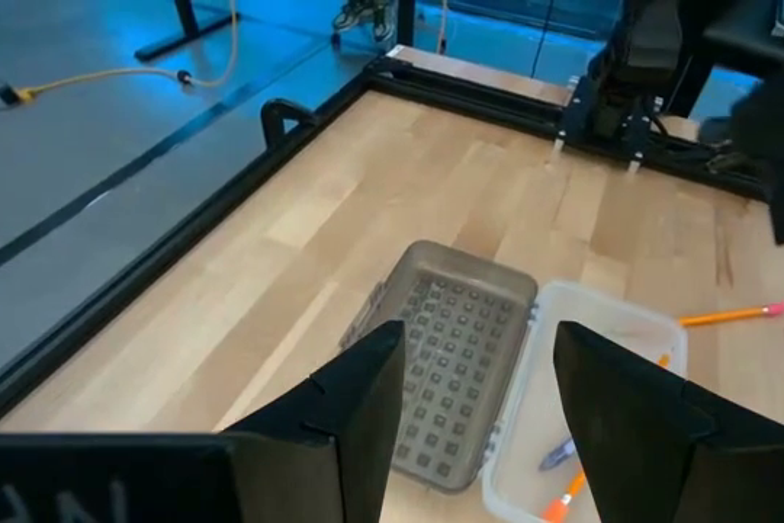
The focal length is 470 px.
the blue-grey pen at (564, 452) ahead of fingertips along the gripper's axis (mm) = 203
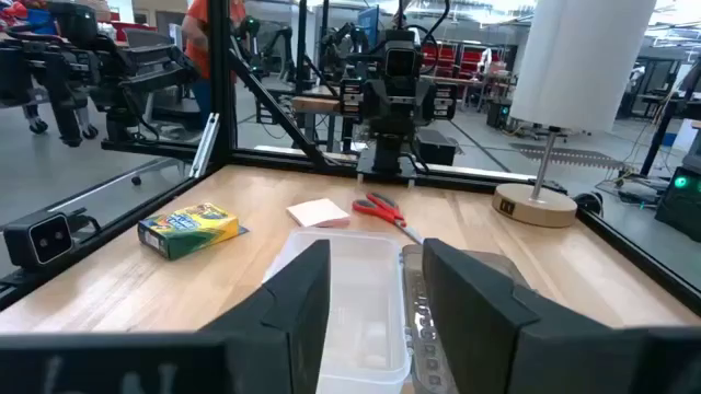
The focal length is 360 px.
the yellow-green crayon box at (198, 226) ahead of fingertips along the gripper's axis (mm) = 308
